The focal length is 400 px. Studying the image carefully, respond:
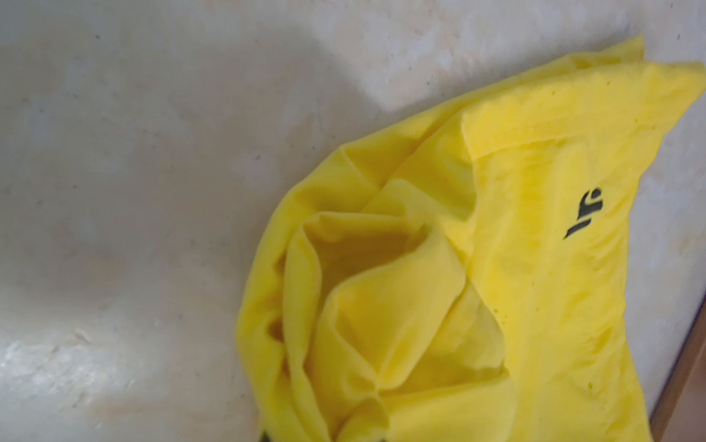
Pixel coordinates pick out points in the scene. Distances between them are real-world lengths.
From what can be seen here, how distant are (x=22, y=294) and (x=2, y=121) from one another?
0.143 feet

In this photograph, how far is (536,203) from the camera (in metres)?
0.20

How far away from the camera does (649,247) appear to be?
0.34 meters

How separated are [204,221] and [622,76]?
206mm

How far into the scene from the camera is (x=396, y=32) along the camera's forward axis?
0.15 m

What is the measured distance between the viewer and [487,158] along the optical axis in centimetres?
17.9

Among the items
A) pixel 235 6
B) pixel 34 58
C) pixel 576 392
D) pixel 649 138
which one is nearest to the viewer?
pixel 34 58

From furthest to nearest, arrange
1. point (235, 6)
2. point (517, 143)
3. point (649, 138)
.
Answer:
point (649, 138)
point (517, 143)
point (235, 6)

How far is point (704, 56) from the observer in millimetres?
313

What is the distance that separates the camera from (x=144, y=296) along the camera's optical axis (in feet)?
0.39

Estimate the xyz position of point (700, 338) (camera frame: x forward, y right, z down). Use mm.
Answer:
(426, 324, 102)

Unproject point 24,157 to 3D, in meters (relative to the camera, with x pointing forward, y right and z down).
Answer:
(0.091, -0.084, -0.015)

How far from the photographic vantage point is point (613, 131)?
0.739ft

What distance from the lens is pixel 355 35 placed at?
0.14m

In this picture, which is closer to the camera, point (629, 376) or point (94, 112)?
point (94, 112)

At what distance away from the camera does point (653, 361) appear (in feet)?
1.34

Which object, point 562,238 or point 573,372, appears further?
point 573,372

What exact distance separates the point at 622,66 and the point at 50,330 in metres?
0.26

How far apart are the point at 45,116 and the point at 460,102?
14.1cm

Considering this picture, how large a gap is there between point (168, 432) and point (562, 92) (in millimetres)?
206

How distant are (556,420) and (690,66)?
206 mm

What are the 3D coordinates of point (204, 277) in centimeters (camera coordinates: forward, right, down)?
(13.0, -5.0, 1.8)

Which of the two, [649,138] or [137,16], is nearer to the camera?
[137,16]
